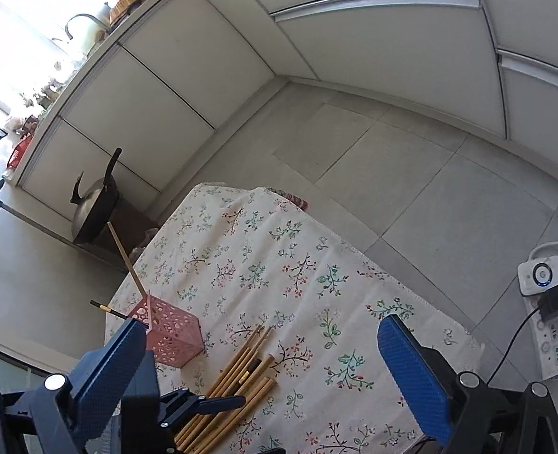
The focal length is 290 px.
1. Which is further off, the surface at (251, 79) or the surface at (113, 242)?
surface at (251, 79)
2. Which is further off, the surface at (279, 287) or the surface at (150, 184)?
surface at (150, 184)
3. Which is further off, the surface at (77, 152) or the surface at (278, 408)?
surface at (77, 152)
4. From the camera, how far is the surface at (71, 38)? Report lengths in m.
0.946
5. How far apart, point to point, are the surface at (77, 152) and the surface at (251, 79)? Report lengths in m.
0.878
